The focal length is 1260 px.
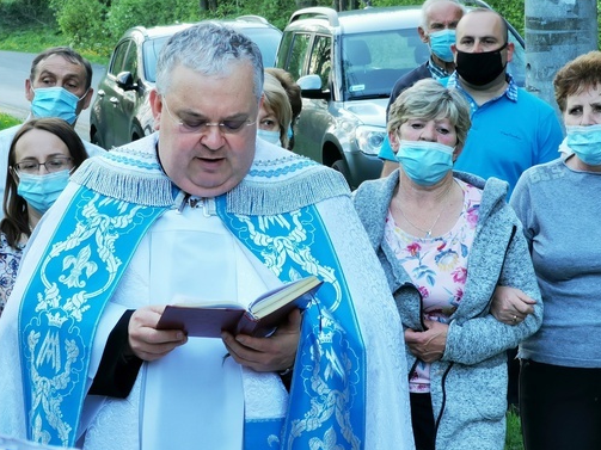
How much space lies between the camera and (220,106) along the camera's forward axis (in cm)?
356

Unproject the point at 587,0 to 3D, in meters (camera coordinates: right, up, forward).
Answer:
(1.53, 1.20, 6.74)

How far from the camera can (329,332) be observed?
12.0ft

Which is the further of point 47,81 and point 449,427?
point 47,81

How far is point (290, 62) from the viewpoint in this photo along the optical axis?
12.4 m

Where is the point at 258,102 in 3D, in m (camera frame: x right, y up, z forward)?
(-0.12, 0.36, 3.67)

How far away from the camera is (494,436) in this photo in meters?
4.40

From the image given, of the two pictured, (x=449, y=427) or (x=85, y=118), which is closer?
(x=449, y=427)

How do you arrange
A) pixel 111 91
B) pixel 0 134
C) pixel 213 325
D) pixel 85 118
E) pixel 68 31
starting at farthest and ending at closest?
pixel 68 31
pixel 85 118
pixel 111 91
pixel 0 134
pixel 213 325

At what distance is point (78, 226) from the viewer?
12.5 feet

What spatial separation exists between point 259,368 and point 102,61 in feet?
117

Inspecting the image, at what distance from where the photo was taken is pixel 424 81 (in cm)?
462

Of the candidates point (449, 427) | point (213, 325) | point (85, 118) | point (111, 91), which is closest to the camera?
point (213, 325)

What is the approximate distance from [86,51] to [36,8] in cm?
1227

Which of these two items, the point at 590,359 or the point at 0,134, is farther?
the point at 0,134

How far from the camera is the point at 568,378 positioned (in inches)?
183

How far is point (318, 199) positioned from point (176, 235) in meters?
0.46

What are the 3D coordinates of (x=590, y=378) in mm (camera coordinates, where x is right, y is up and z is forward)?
(1057, -561, 4615)

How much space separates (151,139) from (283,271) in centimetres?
61

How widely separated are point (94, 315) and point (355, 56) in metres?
7.72

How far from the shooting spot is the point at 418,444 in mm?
4486

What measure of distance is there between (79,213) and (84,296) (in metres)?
0.29

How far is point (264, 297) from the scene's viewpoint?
10.7 feet
